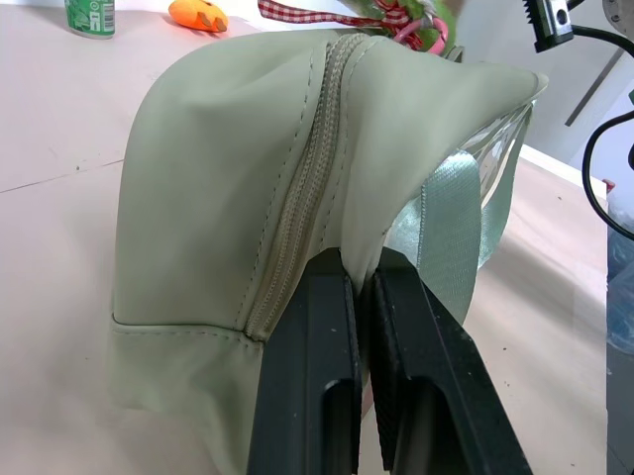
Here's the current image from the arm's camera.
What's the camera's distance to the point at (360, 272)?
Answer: 8.0 cm
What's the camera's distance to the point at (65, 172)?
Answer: 26.9 cm
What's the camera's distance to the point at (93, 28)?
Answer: 47.1 cm
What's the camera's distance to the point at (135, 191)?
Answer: 10.7 cm
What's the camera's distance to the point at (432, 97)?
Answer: 9.2 cm
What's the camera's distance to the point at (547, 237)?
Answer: 43.1 cm
